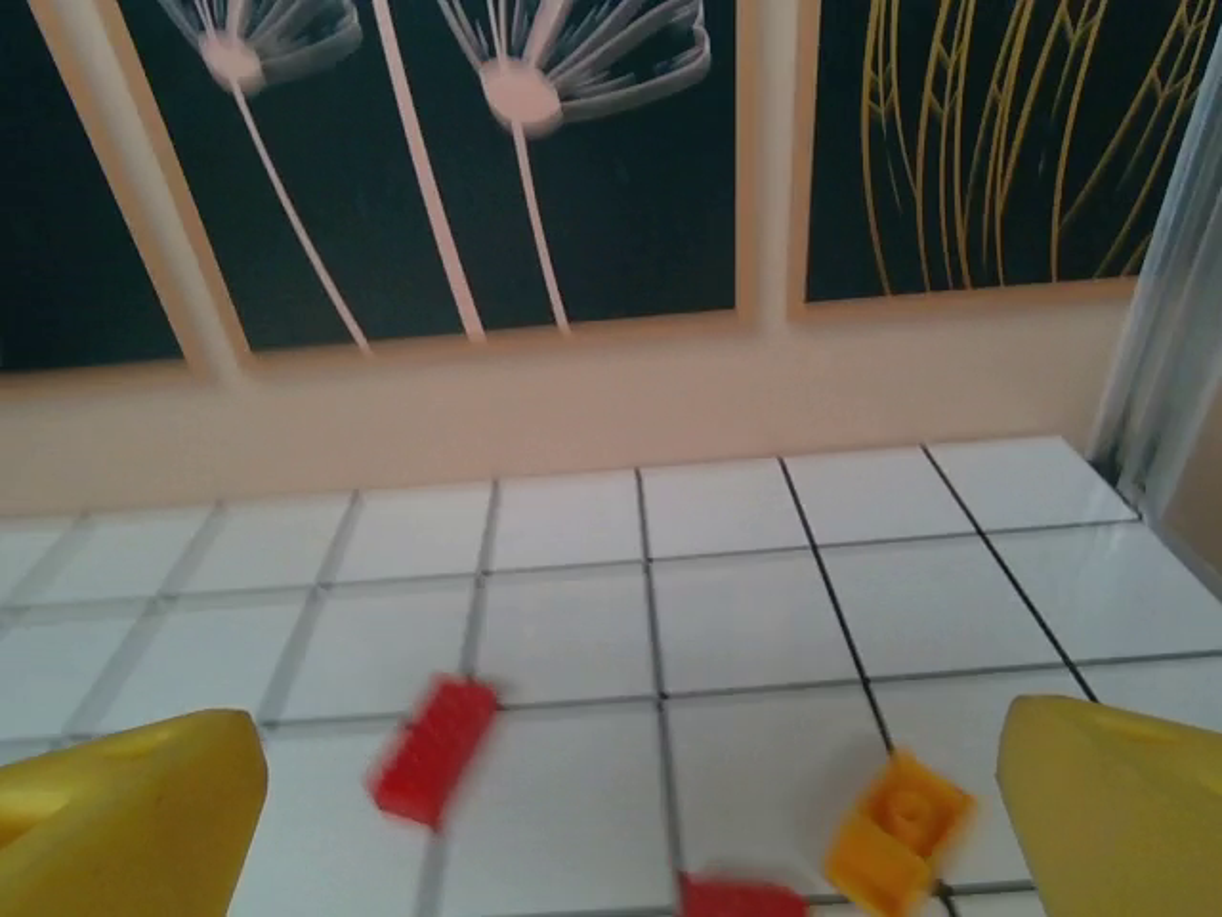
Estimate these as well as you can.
### Is the width of the red lego at pixel (417, 772) above 20 millimeters? (Y/N)
Y.

### how long the red lego at pixel (417, 772) is? Measure in mm.
65 millimeters.

### Distance of the red lego at pixel (417, 772) from the lens? Measure in mm.
325 millimeters.

